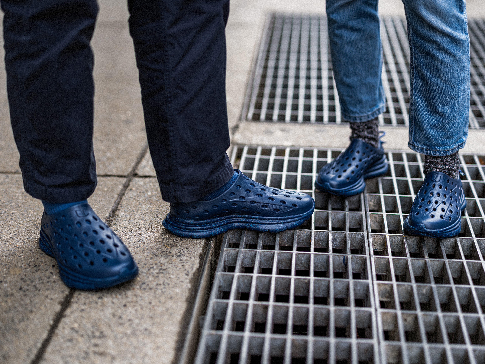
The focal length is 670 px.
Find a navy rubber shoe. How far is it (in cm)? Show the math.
Pixel: (240, 210)
Edges: (163, 220), (313, 203)
Span in pixels = √((313 − 163)² + (220 − 203)²) = 151 px
Real span ≈ 30.0 cm
Depth = focal length × real span / span in pixels = 670 × 30.0 / 151 = 133.1 cm
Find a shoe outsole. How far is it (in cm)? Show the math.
Pixel: (233, 224)
Edges: (165, 227), (310, 216)
Span in pixels = √((310 − 165)² + (227 − 216)²) = 145 px
Real span ≈ 29.2 cm
Depth = focal length × real span / span in pixels = 670 × 29.2 / 145 = 134.9 cm
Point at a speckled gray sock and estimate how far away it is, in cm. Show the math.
Pixel: (443, 164)
Edges: (424, 163), (459, 165)
Span in pixels = √((459 − 424)² + (165 − 163)²) = 35 px
Real span ≈ 7.0 cm
Depth = focal length × real span / span in pixels = 670 × 7.0 / 35 = 134.0 cm
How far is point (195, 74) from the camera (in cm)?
118.3
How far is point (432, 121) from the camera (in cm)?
131.2
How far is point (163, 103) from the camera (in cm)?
118.2
